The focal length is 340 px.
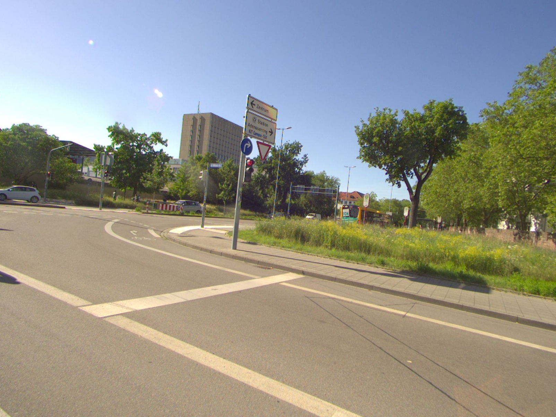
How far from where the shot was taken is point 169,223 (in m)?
19.6

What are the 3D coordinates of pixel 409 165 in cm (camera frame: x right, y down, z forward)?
(938, -296, 2473)

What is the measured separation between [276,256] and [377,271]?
11.0 feet

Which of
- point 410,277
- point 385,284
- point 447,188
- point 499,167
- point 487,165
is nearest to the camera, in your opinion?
point 385,284

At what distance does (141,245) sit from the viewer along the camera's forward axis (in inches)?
452

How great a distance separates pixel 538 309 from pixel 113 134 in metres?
54.2

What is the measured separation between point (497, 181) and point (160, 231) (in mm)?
34549

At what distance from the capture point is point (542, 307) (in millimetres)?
8302

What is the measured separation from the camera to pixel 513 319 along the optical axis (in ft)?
23.4

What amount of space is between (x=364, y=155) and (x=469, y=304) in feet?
65.6

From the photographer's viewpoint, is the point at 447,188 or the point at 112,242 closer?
the point at 112,242

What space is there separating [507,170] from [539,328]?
32915mm

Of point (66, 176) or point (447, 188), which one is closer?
point (66, 176)

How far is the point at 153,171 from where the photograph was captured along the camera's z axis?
45044 mm

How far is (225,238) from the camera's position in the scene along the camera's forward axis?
50.7 ft

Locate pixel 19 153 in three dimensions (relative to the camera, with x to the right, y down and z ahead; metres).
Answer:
(-27.54, -5.62, 36.35)

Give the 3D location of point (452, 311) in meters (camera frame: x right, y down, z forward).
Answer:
(3.78, 2.14, 7.41)

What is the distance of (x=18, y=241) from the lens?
9.06 metres

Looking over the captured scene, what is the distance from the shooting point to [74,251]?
8.62m

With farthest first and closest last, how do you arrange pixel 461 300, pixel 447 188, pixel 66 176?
1. pixel 447 188
2. pixel 66 176
3. pixel 461 300

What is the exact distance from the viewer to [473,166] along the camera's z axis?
38.5 m

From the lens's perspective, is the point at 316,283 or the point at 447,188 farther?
the point at 447,188

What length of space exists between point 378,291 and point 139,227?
40.0 feet
